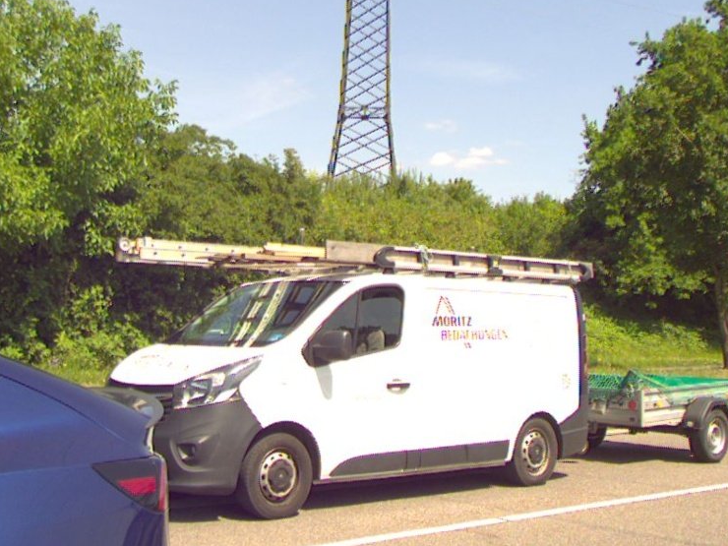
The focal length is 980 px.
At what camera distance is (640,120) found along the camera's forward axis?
71.3ft

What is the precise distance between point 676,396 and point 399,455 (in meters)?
4.59

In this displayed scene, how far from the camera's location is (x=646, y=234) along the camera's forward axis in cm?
3682

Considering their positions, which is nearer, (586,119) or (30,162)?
(30,162)

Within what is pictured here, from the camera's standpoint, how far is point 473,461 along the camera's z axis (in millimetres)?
8992

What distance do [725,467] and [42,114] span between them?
1436 centimetres

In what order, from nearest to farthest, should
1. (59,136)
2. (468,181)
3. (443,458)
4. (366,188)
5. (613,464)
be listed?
(443,458) < (613,464) < (59,136) < (366,188) < (468,181)

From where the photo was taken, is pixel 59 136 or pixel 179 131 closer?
pixel 59 136

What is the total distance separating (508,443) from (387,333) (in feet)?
5.24

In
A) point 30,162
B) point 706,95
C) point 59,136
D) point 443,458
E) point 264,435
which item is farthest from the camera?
point 706,95

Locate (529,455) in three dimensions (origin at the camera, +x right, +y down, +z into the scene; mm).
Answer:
(1523, 1652, 9447)

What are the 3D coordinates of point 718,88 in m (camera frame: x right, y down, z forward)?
(7.68, -3.89, 23.18)

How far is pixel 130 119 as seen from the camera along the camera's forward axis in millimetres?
20865

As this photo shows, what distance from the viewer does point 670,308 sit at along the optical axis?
1598 inches

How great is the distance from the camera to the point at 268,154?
27.6m

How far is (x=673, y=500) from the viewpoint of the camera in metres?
8.77

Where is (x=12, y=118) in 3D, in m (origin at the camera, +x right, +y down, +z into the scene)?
(-7.13, -3.03, 19.19)

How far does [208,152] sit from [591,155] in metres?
22.6

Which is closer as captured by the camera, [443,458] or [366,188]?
[443,458]

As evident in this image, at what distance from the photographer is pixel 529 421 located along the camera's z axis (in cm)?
948

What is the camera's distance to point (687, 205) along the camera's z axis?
878 inches

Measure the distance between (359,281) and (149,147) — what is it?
43.6ft

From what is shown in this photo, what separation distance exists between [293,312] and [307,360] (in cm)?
173
